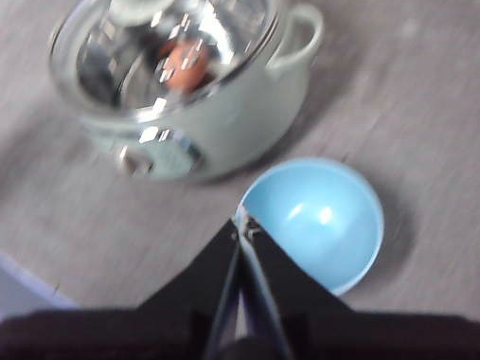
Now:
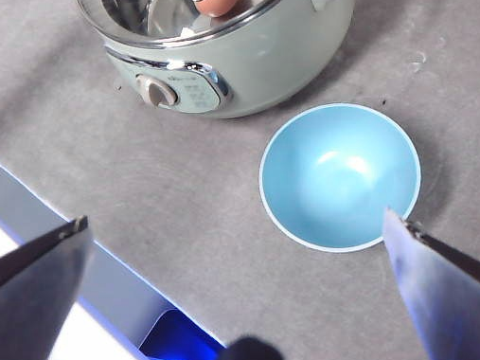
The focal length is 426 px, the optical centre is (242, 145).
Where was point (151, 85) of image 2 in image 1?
[126, 155]
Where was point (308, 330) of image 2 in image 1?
out of view
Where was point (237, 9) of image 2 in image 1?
[203, 84]
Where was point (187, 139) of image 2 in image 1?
[163, 205]
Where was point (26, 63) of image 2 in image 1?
[3, 144]
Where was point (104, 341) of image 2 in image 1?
out of view
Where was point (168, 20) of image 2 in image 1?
[140, 97]
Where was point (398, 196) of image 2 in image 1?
[364, 244]
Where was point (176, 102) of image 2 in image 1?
[151, 169]
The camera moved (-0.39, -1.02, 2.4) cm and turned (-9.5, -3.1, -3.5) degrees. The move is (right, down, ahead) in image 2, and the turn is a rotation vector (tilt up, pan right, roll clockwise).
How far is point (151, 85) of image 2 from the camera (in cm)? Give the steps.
In image 1: (126, 155)
Lens distortion: small
Without the rotation = (126, 155) rotated by (9.5, 3.1, 3.5) degrees = (151, 78)
Disparity in y = 78 - 85 = -7 px, too small to triangulate
Depth ≈ 35.6 cm
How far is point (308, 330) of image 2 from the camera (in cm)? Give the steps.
In image 1: out of view, so can't triangulate
Depth ≈ 33.9 cm
